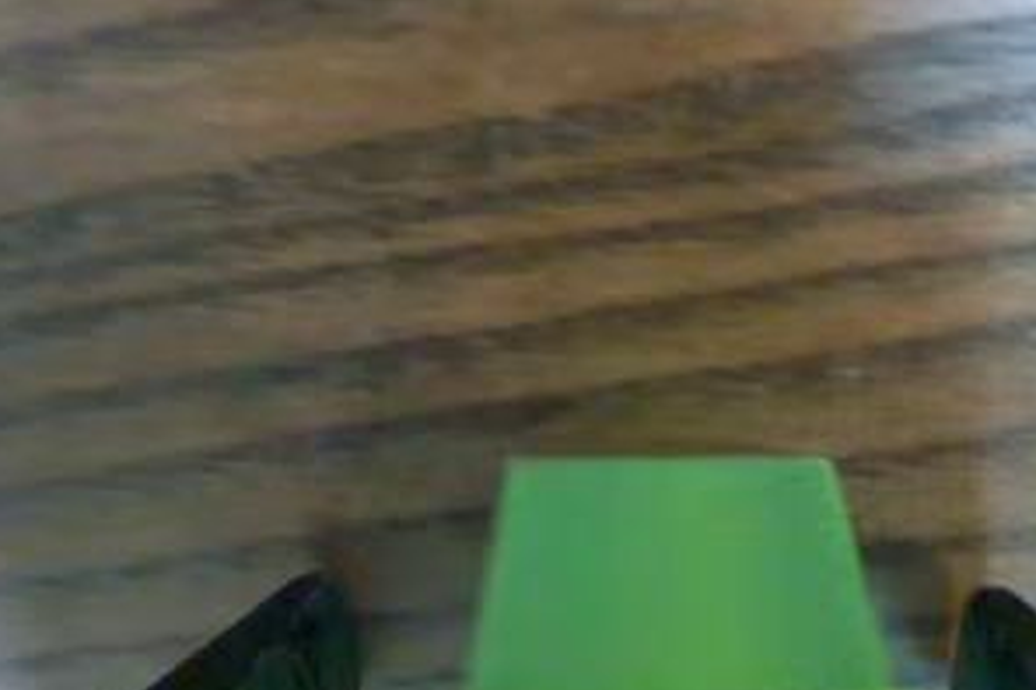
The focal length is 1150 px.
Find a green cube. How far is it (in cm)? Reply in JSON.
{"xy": [680, 677], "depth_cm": 7.0}
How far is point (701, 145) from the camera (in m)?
0.081
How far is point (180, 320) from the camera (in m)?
0.086
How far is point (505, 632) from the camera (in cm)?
7.3
